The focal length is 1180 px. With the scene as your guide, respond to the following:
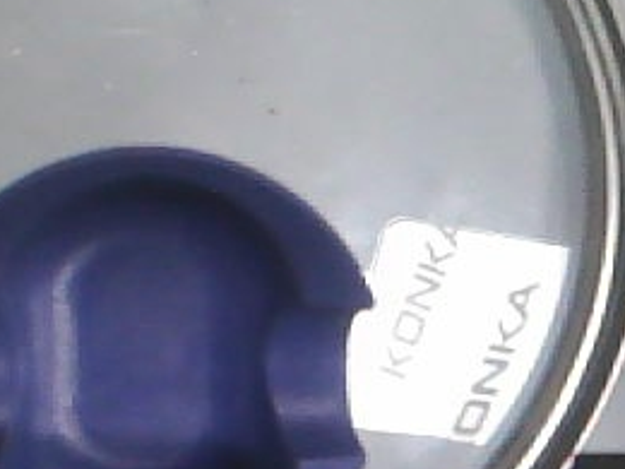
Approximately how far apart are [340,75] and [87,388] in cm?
7.5

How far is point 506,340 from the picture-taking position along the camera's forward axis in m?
0.221

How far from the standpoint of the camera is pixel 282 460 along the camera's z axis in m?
0.156

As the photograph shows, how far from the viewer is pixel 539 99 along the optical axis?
208 millimetres

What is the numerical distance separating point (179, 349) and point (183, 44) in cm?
6.1

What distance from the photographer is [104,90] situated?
0.194 metres

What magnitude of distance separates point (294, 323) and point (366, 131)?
60 millimetres

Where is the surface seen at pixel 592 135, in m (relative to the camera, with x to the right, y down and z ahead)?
(0.048, -0.017, 0.208)

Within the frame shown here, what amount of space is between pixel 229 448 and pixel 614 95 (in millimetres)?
92

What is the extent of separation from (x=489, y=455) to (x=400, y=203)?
0.176 ft

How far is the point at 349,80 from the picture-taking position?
0.202 meters

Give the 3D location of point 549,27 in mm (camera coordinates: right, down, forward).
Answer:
(40, -35, 205)

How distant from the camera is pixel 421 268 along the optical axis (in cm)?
21.4

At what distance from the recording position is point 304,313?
0.152 m

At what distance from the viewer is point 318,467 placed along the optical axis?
15.4cm

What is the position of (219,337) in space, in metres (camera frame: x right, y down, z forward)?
(-0.012, 0.014, 0.155)

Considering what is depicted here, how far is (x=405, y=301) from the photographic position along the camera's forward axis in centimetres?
21.5
